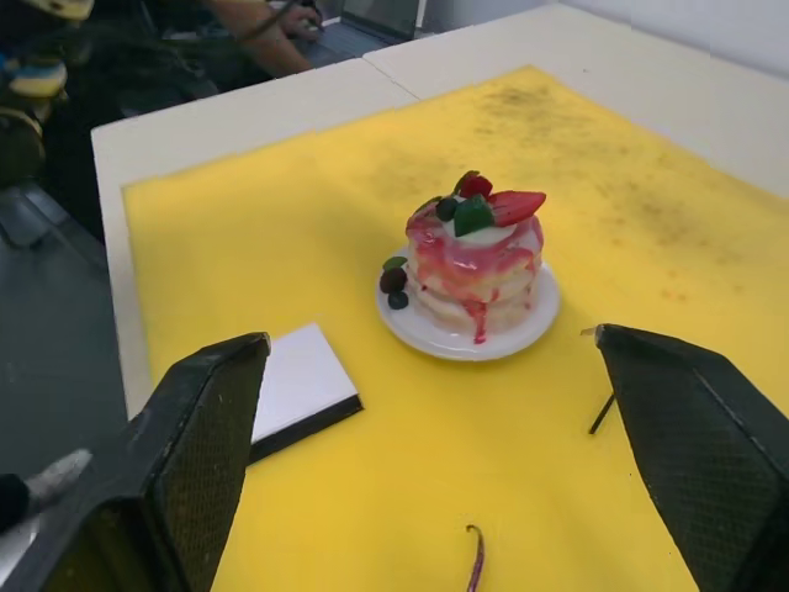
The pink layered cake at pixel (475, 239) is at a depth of 27cm.
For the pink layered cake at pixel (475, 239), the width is 8cm.
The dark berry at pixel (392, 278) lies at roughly 32cm from the camera.
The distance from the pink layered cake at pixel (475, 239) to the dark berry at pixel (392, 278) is 7cm.
